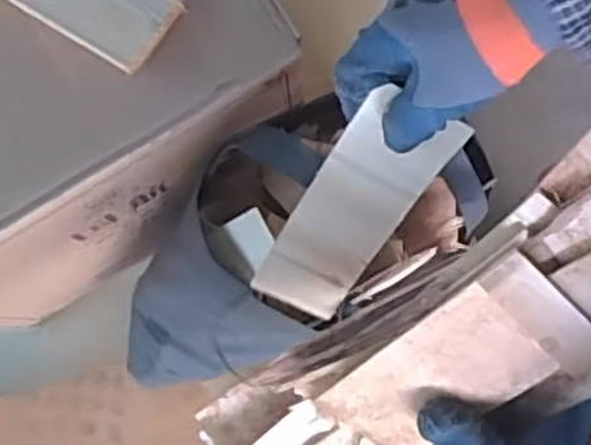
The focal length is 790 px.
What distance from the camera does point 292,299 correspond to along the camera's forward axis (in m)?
0.563

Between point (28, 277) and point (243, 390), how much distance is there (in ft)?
0.766

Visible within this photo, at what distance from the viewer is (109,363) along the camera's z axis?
30.86 inches

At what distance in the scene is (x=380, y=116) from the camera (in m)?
0.447

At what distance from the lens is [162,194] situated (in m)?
0.619

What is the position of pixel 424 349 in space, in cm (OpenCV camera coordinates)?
(6.9, 6.8, 42.2)

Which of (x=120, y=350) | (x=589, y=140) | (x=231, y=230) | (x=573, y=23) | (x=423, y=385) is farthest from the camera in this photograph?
(x=120, y=350)

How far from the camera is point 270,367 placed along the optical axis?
0.471 meters

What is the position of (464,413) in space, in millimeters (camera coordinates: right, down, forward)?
(95, 107, 439)

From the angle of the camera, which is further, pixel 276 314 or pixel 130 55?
pixel 276 314

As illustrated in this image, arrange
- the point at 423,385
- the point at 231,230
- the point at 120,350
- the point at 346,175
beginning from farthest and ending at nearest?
1. the point at 120,350
2. the point at 231,230
3. the point at 346,175
4. the point at 423,385

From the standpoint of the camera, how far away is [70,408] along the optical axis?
2.564 feet

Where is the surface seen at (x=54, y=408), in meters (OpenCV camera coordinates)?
(-0.227, 0.176, 0.783)

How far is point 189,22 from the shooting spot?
0.504 meters

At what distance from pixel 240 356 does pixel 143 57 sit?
27.4 cm

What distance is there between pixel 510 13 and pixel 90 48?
10.38 inches

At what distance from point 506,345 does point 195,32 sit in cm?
27.1

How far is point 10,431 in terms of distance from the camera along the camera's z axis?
30.60 inches

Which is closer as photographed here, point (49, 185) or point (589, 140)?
point (589, 140)

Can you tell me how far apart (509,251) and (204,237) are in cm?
25.4

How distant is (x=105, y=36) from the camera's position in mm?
493

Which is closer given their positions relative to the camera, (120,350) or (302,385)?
(302,385)

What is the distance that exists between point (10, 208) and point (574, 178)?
33.1 cm
